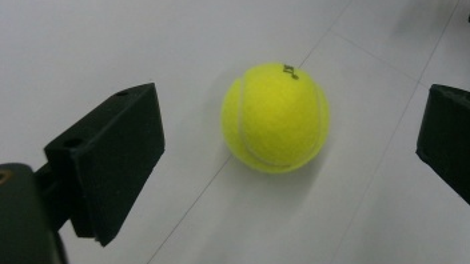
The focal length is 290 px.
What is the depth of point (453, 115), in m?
0.080
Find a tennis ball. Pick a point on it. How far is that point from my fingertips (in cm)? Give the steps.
Where the fingertips would meet: at (285, 110), depth ≈ 10.8 cm
Tennis ball: at (275, 110), depth ≈ 15.0 cm
Ahead = object depth − fingertip depth = 15.0 − 10.8 = 4.2 cm
Right of the fingertips ≈ -0.3 cm
Down from the fingertips ≈ -0.2 cm
Total distance = √(ahead² + right² + down²) = √(4.2² + (-0.3)² + (-0.2)²) = 4.2 cm
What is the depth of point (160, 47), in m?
0.232
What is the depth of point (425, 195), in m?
0.210
